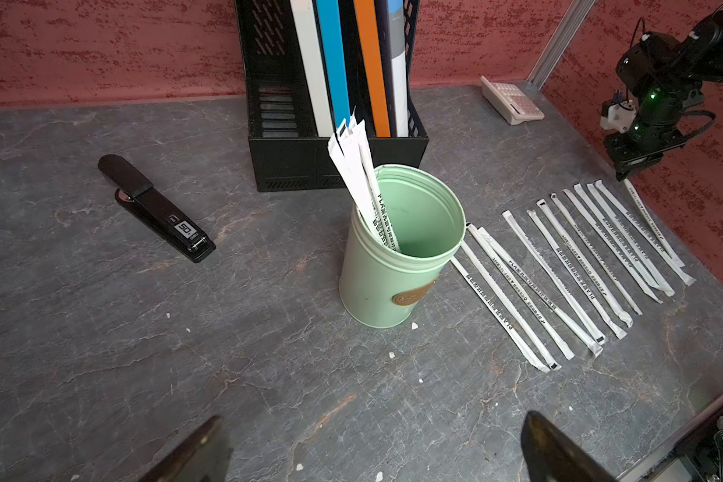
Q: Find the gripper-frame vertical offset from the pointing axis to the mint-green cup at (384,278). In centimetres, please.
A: 4.9 down
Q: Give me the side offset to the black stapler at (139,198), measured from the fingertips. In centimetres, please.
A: 27.4 to the left
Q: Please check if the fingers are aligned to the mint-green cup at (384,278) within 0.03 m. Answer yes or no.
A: No.
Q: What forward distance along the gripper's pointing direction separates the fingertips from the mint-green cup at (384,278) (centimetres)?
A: 17.4
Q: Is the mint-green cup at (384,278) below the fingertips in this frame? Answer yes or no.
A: No.
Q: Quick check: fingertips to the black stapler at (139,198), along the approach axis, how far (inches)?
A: 10.8
